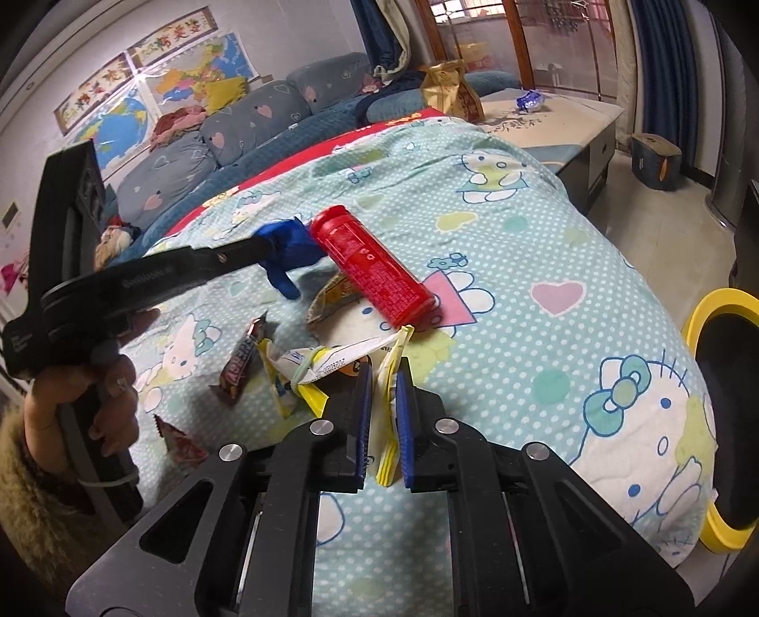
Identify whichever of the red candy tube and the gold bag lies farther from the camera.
gold bag
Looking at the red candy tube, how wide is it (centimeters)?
2.9
